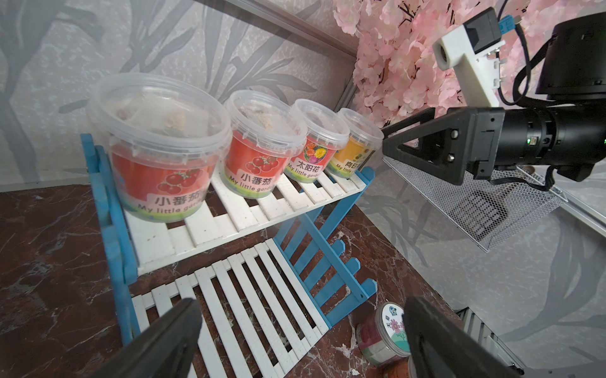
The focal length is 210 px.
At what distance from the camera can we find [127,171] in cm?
11.2

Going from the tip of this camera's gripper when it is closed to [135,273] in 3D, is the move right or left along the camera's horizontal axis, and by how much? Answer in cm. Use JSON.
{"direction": "left", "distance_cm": 9.5}

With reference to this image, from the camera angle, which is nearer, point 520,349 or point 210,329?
point 210,329

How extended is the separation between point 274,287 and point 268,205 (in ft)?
0.97

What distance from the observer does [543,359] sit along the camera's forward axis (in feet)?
1.84

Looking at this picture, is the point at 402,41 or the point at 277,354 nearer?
the point at 277,354

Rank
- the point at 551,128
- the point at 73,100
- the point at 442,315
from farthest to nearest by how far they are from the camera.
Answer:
the point at 73,100 → the point at 551,128 → the point at 442,315

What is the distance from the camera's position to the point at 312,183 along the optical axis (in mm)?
252

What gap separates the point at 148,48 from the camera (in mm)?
384

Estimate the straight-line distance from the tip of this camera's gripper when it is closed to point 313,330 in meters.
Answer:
0.36

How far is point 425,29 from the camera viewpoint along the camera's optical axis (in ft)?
1.20

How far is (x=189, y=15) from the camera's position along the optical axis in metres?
0.39

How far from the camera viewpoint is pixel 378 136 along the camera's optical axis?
10.72 inches

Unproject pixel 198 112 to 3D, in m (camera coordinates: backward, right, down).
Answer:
(-0.135, -0.065, -0.045)

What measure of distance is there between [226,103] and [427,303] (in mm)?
162

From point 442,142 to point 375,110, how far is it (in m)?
0.31

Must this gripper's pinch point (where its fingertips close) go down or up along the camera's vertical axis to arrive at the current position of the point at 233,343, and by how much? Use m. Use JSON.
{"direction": "down", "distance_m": 0.177}

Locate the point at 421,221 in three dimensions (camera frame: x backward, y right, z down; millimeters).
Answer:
(-716, 403, 107)

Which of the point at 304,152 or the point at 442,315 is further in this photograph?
the point at 304,152

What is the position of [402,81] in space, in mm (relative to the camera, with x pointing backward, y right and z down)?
(-439, 209, -207)

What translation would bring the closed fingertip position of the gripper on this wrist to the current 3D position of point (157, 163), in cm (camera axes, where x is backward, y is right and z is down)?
(-0.9, -7.1, -6.2)

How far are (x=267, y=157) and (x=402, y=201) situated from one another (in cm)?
70.4

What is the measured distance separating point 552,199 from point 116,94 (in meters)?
0.73

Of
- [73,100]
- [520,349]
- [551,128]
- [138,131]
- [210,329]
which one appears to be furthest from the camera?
[520,349]

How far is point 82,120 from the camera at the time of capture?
39.0cm

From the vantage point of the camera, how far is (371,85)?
52.8 cm

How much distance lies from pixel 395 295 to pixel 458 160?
478 millimetres
